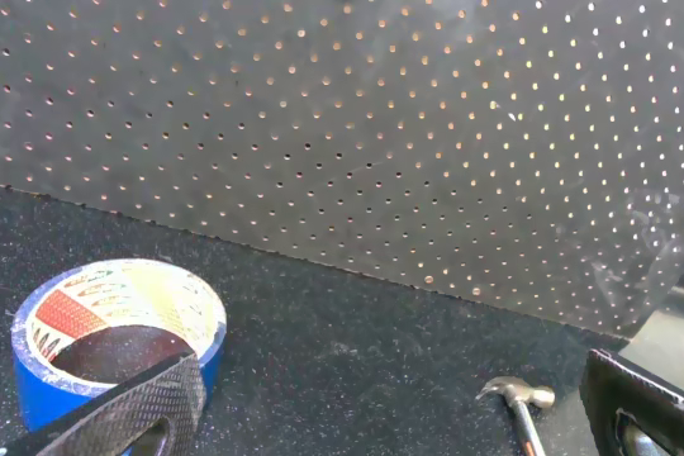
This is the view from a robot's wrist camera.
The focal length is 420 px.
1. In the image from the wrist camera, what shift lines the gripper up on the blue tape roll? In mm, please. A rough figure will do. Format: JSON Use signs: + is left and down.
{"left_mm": 141, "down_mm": 64}
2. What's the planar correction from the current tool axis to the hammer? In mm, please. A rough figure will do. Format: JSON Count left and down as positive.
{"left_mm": -90, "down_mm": 179}
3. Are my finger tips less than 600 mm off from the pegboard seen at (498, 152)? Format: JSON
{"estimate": true}
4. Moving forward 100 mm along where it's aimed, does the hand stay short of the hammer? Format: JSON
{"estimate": true}
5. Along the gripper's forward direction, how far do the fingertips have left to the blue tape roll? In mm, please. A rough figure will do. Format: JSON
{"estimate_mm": 42}
